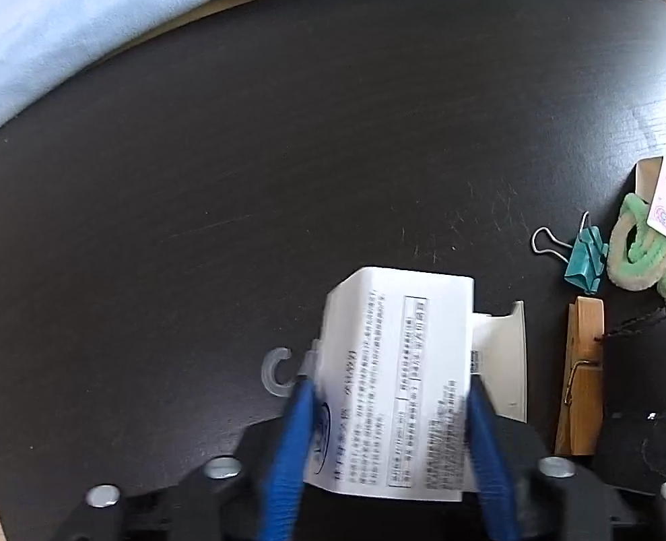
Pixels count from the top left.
Tell me the distance between the camera and the round dark table at column 316, row 134. A rough figure will do.
7 in
Quick one: depth of the white printed card package at column 403, row 370? A rough figure will do.
4 in
Tell me if pixel column 107, row 164 is nearer to the camera than 10 in.
yes
How far is pixel column 551, row 257 from me, looking through this camera? A rough figure will do.
6 in
What's the camera's distance to pixel column 543, row 183? A rough figure will do.
7 in
